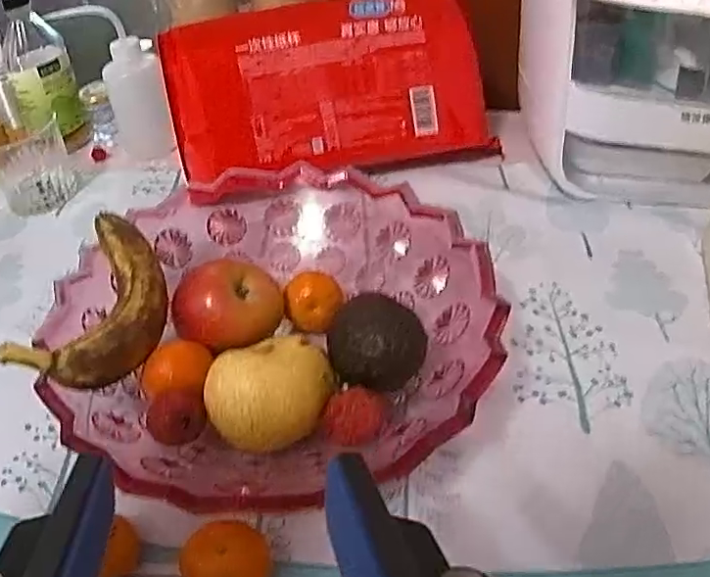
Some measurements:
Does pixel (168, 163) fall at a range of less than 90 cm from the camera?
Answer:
yes
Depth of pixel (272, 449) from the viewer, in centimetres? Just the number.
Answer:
31.1
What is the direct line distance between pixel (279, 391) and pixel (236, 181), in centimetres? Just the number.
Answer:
19.4
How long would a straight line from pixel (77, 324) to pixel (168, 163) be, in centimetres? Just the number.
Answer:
28.8
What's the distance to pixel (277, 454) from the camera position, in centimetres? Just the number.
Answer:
32.0
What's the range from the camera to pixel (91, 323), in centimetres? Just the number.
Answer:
35.4
